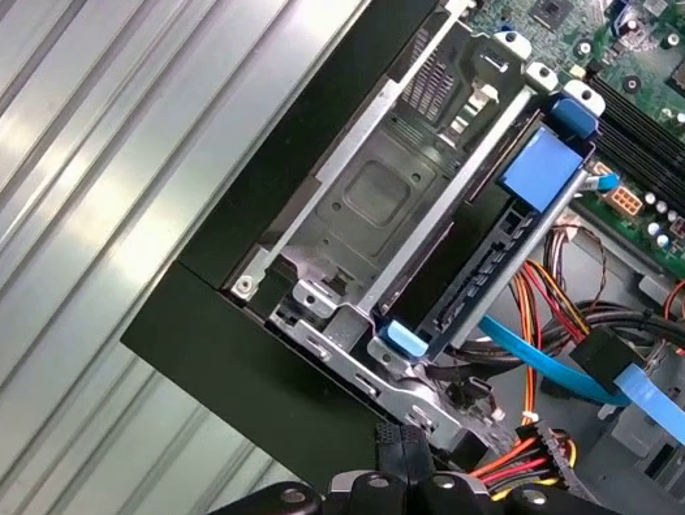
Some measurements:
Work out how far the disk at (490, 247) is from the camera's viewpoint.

Close to 19.7 centimetres.

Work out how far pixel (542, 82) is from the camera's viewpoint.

Close to 18.8 centimetres.

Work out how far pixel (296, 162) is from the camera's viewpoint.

Close to 17.9 centimetres.

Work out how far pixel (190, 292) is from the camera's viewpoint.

Close to 18.2 centimetres.

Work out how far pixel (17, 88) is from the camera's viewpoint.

Close to 35.9 centimetres.

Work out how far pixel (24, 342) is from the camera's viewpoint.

Close to 36.6 centimetres.

